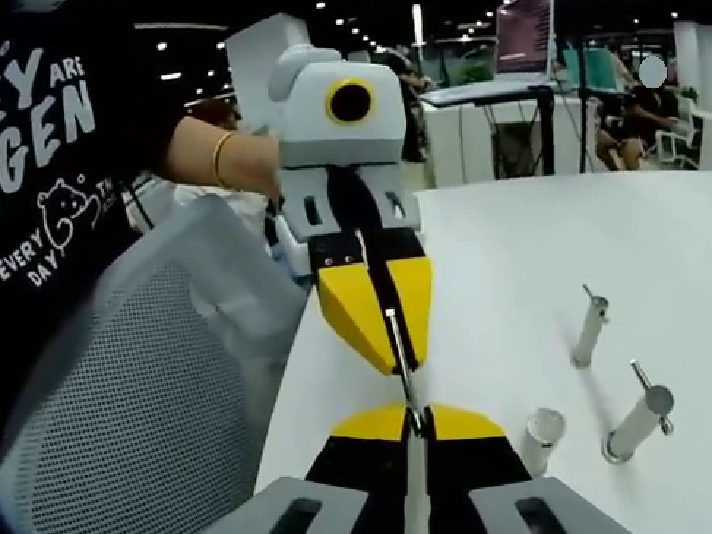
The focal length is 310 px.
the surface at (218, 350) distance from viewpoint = 255 mm
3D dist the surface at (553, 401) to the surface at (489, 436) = 142 mm
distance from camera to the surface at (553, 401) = 169 mm
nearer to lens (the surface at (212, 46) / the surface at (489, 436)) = The surface at (489, 436)
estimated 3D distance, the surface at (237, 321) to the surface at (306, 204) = 177 mm
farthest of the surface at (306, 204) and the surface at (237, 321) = The surface at (237, 321)
